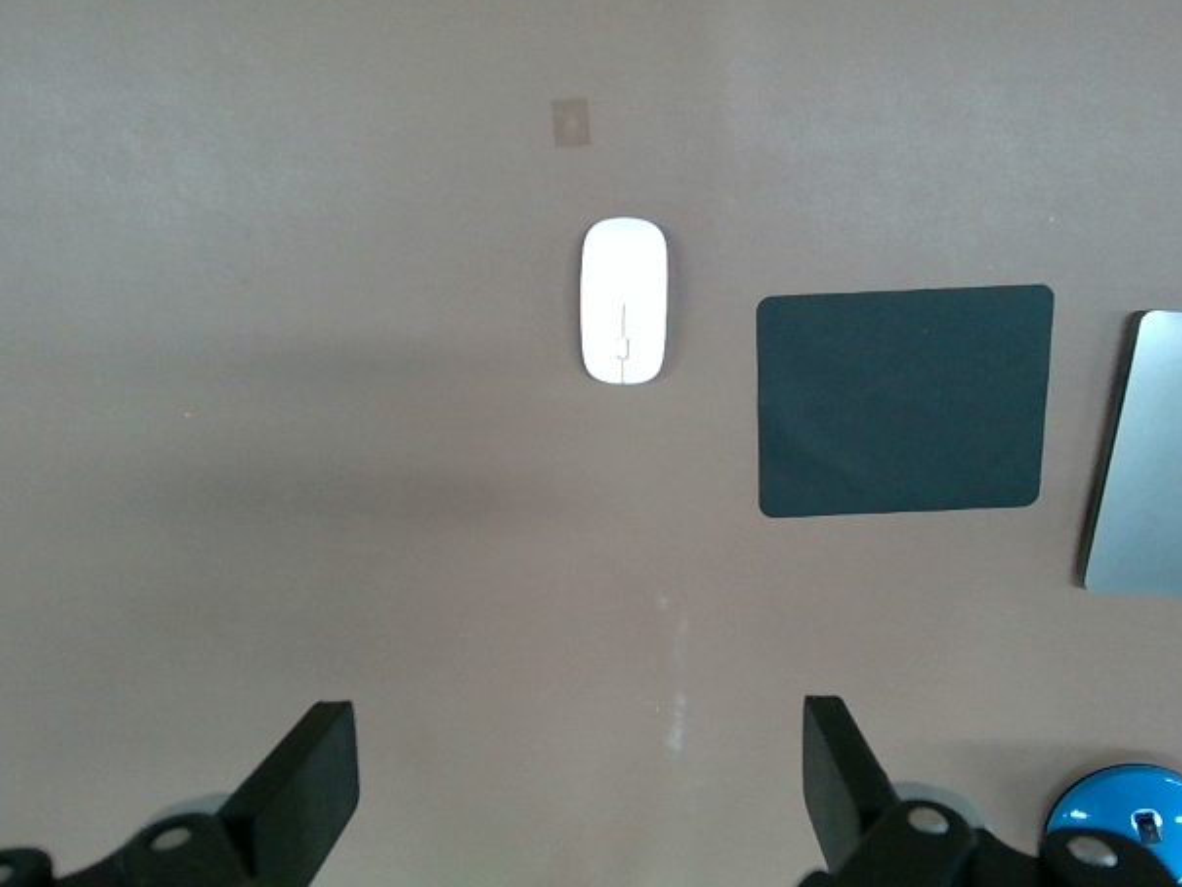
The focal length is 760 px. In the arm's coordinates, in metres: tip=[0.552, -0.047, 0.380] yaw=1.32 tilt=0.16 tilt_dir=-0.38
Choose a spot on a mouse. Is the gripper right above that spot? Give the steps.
Mouse: at (626, 301)
Going straight down, the gripper lands at: (626, 382)
Gap right in the image ≈ 0.001 m
Gap up in the image ≈ 0.057 m
Image right, in the arm's axes = (cos(yaw), sin(yaw)) = (cos(1.32), sin(1.32)) = (0.248, 0.969)
Image up, in the arm's axes = (-sin(yaw), cos(yaw)) = (-0.969, 0.248)
Move = gap right * image right + gap up * image up = 0.001 * (0.248, 0.969) + 0.057 * (-0.969, 0.248) = (-0.055, 0.015) m
Target = tip + move = (0.552, -0.047) + (-0.055, 0.015) = (0.497, -0.032) m
Distance to move = sqrt((-0.055)^2 + 0.015^2) = 0.057 m
Lined up (within 0.02 m)? 0.057 >= 0.02, so no
